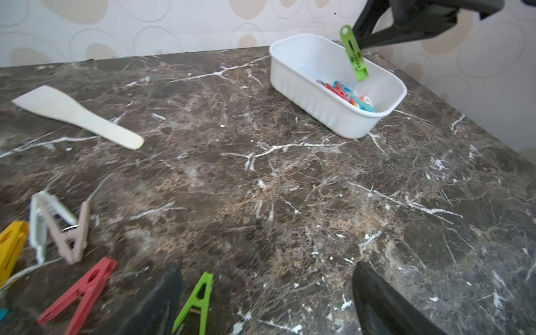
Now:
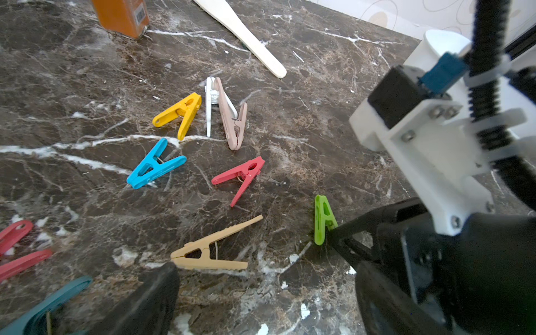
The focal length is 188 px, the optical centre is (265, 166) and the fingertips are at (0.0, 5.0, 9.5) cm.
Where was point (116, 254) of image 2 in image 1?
out of view
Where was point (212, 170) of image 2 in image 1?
[48, 302]
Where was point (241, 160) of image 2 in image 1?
[88, 269]
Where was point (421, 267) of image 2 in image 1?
out of view
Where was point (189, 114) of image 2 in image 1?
[5, 251]
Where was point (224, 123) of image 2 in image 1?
[55, 240]
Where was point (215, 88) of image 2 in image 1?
[40, 205]
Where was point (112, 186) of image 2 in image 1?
out of view
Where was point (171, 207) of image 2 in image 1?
out of view
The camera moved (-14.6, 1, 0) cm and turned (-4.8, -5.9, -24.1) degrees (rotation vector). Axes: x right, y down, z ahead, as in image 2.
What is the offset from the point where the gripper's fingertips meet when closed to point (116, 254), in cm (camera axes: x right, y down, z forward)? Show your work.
In image 1: out of view, so can't triangulate
Depth by eye ≈ 14.3 cm
Right of the camera ≈ -11.4 cm
Down from the camera ≈ 6.3 cm
Offset = (right, down, depth) − fingertips = (-11.4, 6.3, 14.3) − (0.0, 5.0, 9.5) = (-11.4, 1.3, 4.8) cm
Would the fingertips close on that exact spot? no
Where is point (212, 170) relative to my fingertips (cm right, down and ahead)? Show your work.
In image 1: (48, 302)
Lens distortion: small
Without the rotation = (48, 302) rotated by (4.8, 5.9, 24.1) degrees = (67, 186)
Disparity in x = 67 − 212 = -145 px
Pixels from centre = 67 − 265 = -198 px
Depth = (focal length × move right − pixels from centre × move ahead) / disparity = (188 × (-14.6) − (-198) × 0) / (-145) = (-2744.8 − 0) / (-145) = -2744.8 / (-145) = 18.9 cm
Right of the camera = (x − centre x) × depth / focal length = (212 − 265) × 18.9 / 188 = -5.3 cm
Down from the camera = (y − centre y) × depth / focal length = (170 − 166) × 18.9 / 188 = 0.4 cm
Offset = (right, down, depth) − fingertips = (-5.3, 0.4, 18.9) − (0.0, 5.0, 9.5) = (-5.3, -4.6, 9.4) cm
Would the fingertips close on that exact spot? no
